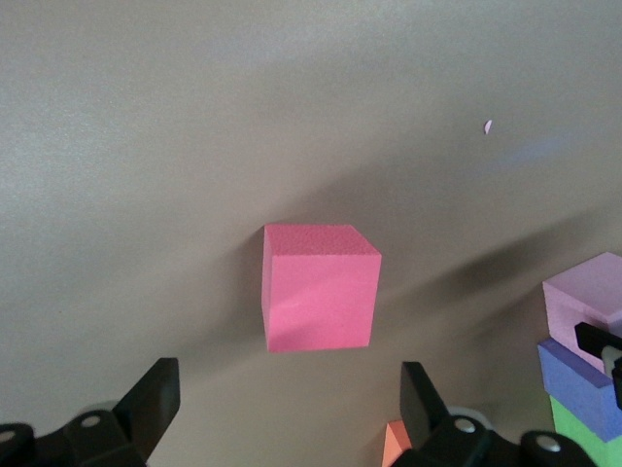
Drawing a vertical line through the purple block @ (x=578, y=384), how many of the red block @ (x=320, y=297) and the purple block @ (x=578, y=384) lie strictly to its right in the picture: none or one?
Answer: None
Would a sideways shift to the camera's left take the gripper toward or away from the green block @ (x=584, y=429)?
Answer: Away from
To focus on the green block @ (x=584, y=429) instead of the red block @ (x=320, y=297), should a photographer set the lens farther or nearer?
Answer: Farther
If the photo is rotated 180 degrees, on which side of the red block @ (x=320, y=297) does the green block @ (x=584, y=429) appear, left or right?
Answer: Left
